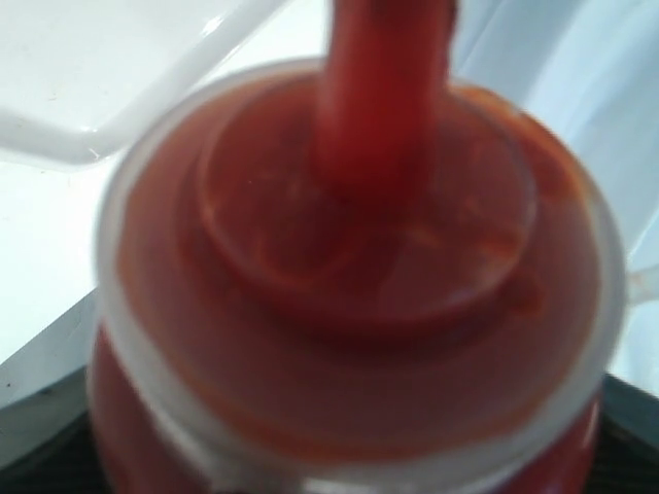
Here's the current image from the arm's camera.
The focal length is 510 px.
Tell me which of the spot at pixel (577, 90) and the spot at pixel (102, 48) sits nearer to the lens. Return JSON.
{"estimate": "spot at pixel (102, 48)"}
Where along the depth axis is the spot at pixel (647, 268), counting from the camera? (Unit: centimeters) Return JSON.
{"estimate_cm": 77}
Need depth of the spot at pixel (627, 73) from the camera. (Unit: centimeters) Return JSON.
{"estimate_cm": 76}
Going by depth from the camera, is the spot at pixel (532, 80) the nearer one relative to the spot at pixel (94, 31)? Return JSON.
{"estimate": false}
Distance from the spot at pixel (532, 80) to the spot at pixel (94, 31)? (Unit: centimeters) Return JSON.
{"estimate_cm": 69}
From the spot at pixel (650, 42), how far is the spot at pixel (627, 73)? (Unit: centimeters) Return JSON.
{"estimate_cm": 6}
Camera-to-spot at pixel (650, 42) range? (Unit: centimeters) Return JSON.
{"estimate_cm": 77}
